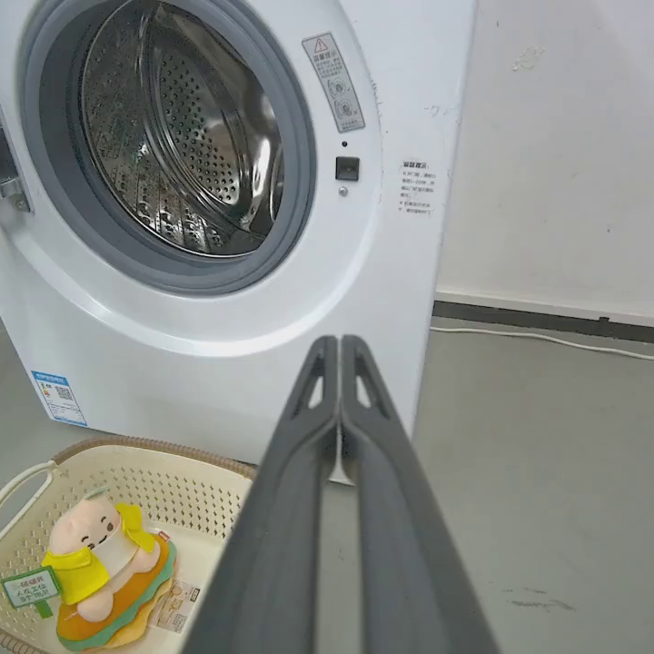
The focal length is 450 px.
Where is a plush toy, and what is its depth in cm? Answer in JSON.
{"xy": [114, 561], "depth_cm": 47.3}
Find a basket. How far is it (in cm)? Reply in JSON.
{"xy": [187, 487], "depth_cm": 57.6}
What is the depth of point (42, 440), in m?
0.759
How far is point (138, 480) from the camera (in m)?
0.587
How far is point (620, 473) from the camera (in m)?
0.698
